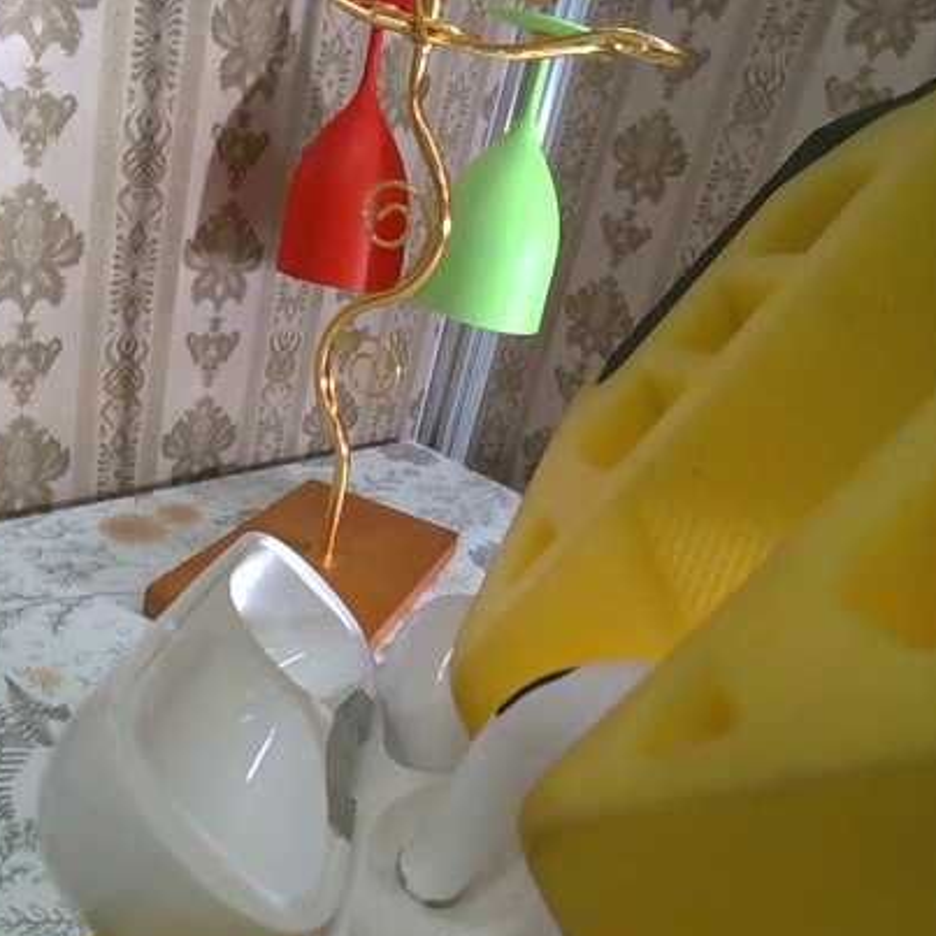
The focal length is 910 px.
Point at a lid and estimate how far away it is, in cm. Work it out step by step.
Location: (196, 797)
Opposite edges: (115, 672), (345, 871)
Apparent span = √((345 - 115)² + (871 - 672)²) = 304 px
Actual span ≈ 2.1 cm
Depth = focal length · actual span / apparent span = 910 · 2.1 / 304 = 6.3 cm
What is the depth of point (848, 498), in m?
0.05
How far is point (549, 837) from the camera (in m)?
0.05
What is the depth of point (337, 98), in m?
0.63
